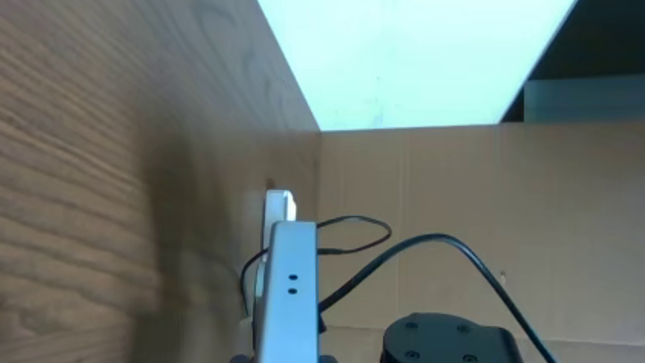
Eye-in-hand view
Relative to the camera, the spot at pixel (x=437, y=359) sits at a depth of 9.3 in.
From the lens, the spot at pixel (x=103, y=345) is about 10.8 in away.
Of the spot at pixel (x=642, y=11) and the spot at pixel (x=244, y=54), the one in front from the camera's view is the spot at pixel (x=244, y=54).
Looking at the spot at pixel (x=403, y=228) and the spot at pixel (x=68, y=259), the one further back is the spot at pixel (x=403, y=228).
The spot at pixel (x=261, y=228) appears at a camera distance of 24.4 in.
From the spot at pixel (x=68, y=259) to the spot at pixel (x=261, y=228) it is 15.0 in.
